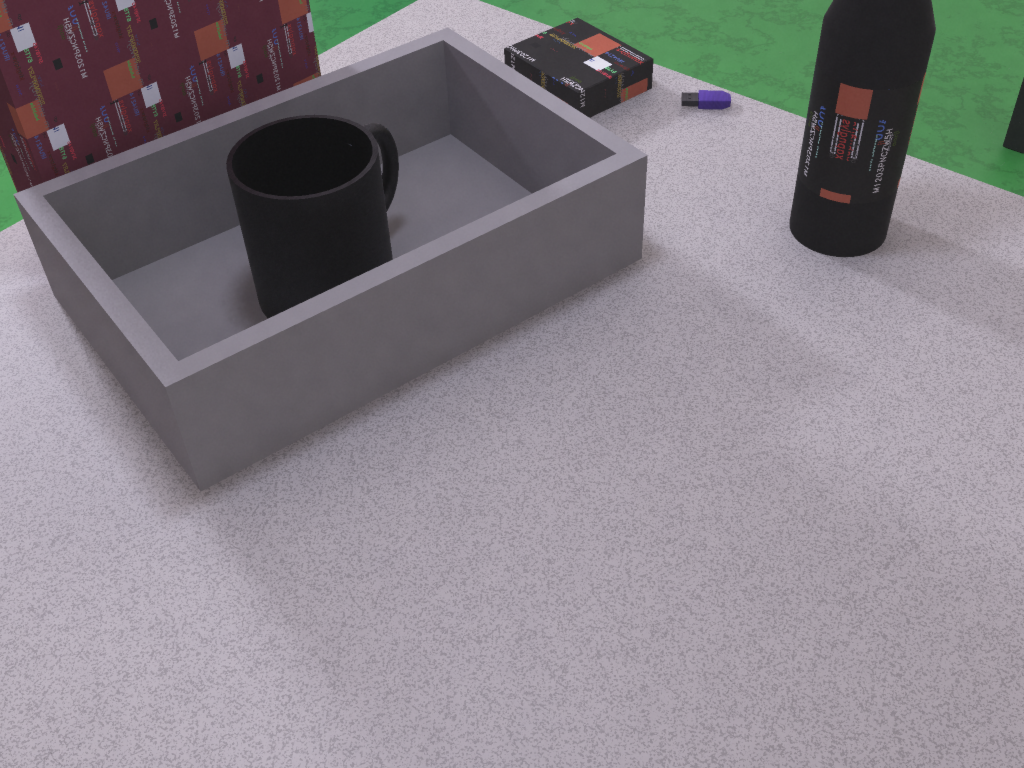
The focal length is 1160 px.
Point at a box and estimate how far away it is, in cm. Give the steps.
Pixel: (582, 66)
Endpoints: (529, 38), (635, 95)
Span in the image = sqrt((635 - 529)^2 + (95 - 38)^2) = 120 px
Real span: about 9.2 cm
Distance from the camera = focal length * real span / span in the image = 1160 * 9.2 / 120 = 88.9 cm
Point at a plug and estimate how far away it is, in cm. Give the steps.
Pixel: (707, 99)
Endpoints: (681, 100), (730, 100)
Span in the image = 730 - 681 = 49 px
Real span: about 3.5 cm
Distance from the camera = focal length * real span / span in the image = 1160 * 3.5 / 49 = 82.9 cm
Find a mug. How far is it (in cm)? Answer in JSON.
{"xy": [318, 225], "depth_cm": 61.9}
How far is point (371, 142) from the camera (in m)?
0.642
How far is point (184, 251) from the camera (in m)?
0.732
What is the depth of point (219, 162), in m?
0.714
